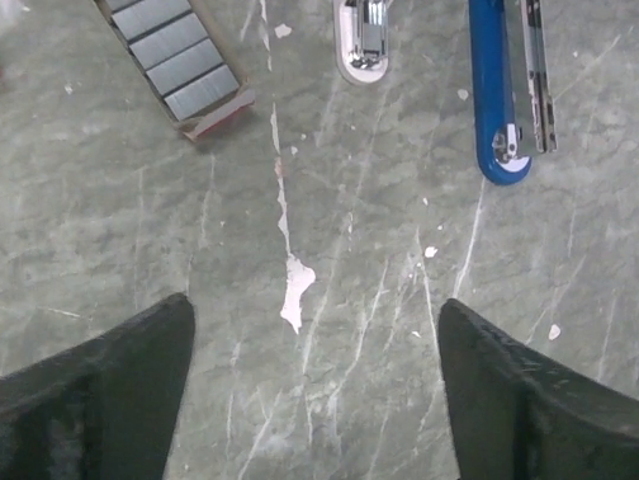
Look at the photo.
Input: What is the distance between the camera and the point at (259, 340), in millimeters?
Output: Approximately 271 mm.
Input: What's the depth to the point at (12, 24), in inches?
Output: Its depth is about 9 in.
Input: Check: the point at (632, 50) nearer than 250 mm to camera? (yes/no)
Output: No
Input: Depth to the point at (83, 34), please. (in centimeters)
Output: 24 cm, roughly.
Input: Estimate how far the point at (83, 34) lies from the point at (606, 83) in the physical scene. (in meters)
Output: I get 0.32 m.
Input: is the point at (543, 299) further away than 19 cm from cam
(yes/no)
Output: Yes
